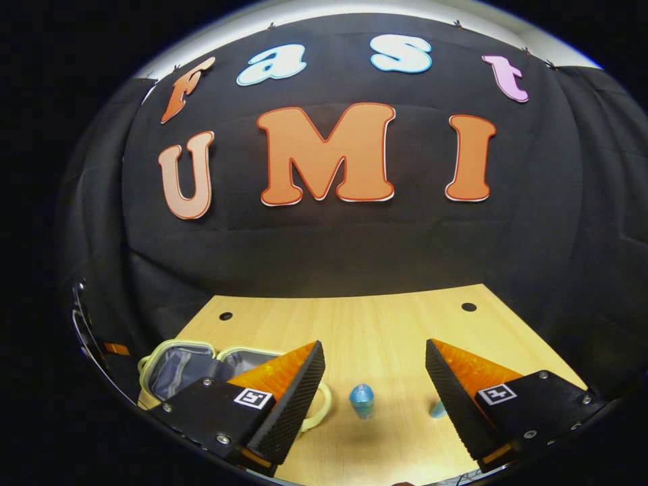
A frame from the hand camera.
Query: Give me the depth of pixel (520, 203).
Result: 19.6 in
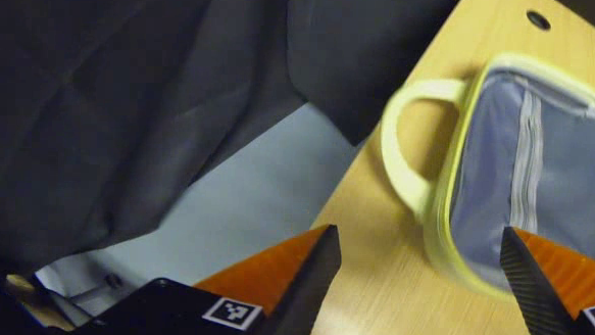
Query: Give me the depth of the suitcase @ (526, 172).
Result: 10.6 in
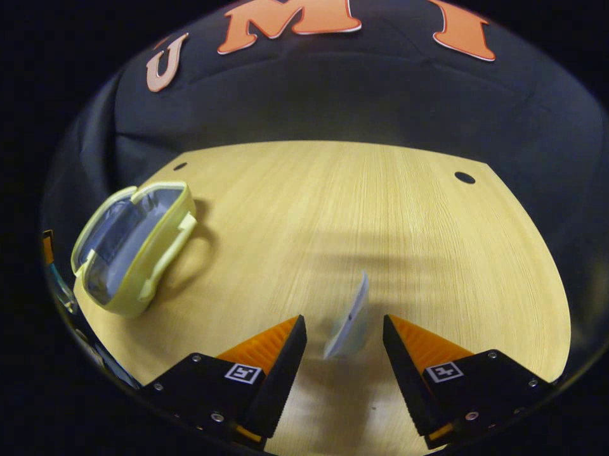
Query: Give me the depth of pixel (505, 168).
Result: 14.4 in
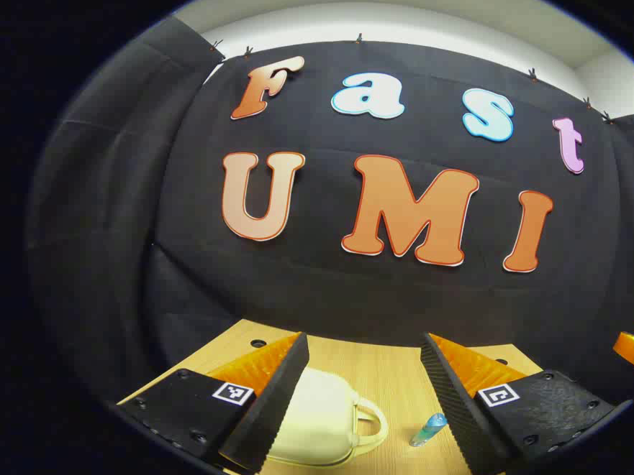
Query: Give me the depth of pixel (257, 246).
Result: 30.9 in
